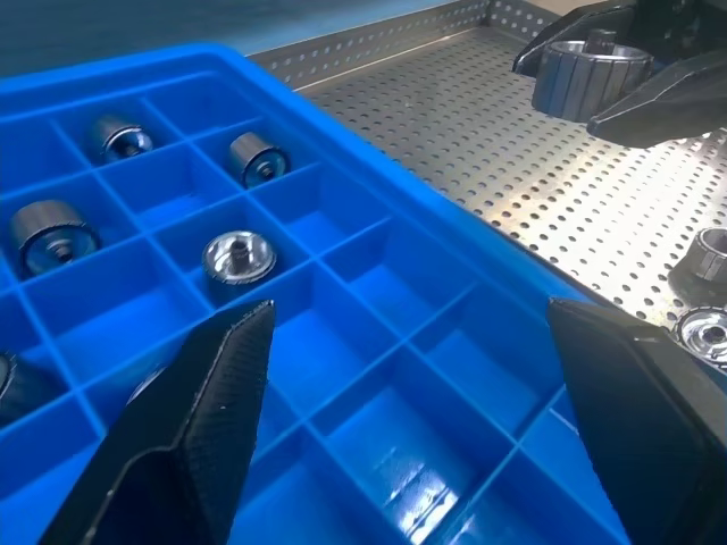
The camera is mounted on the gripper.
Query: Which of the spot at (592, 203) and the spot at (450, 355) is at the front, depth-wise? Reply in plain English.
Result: The spot at (450, 355) is in front.
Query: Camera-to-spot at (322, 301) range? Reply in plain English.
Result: That's 20.9cm.
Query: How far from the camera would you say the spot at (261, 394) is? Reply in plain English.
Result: 9.3cm from the camera.
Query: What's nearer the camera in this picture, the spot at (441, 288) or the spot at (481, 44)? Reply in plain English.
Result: The spot at (441, 288) is in front.
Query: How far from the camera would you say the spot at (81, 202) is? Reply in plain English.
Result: 21.6cm.
